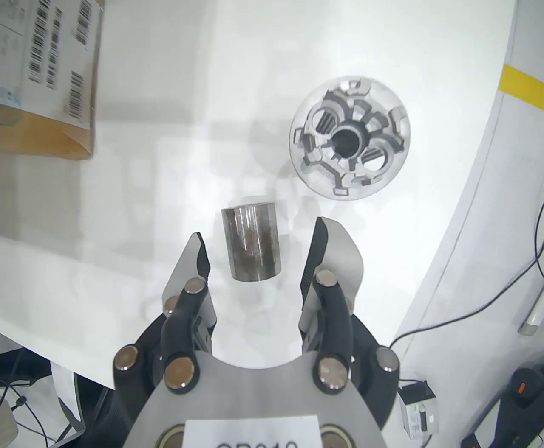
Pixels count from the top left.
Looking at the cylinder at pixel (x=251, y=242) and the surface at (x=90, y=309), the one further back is the surface at (x=90, y=309).
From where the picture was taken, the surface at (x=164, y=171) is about 171 millimetres away.
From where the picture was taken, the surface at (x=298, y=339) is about 185 millimetres away.
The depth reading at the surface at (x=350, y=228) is 161 millimetres.
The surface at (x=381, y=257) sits 163 millimetres from the camera.
